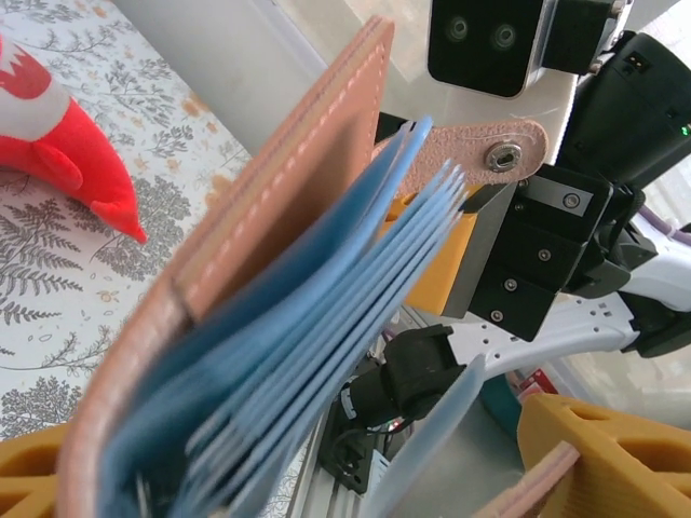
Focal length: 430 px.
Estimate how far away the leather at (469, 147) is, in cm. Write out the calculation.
Real size ~ 1.7 cm
Endpoints: (467, 126), (474, 183)
Apparent size = sqrt((474 - 467)**2 + (183 - 126)**2) = 57 px
Depth = focal length * real size / apparent size = 430 * 1.7 / 57 = 12.8 cm
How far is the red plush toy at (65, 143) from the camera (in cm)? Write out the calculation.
Real size ~ 6.5 cm
Endpoints: (32, 175), (91, 120)
Apparent size = sqrt((91 - 32)**2 + (175 - 120)**2) = 81 px
Depth = focal length * real size / apparent size = 430 * 6.5 / 81 = 34.5 cm
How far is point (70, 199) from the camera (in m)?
0.38
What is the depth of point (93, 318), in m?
0.34
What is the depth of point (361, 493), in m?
0.46
